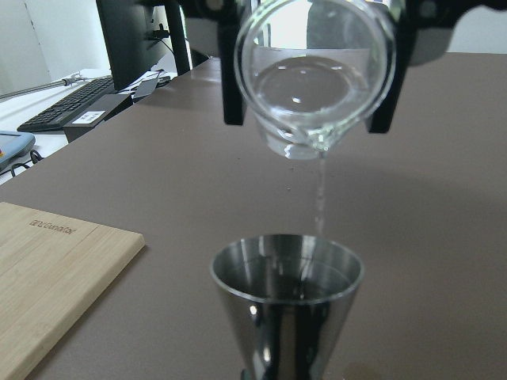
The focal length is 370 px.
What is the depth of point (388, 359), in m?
0.309
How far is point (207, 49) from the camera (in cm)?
12.4
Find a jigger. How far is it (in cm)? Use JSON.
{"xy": [287, 286], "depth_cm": 13.2}
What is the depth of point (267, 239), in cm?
12.8
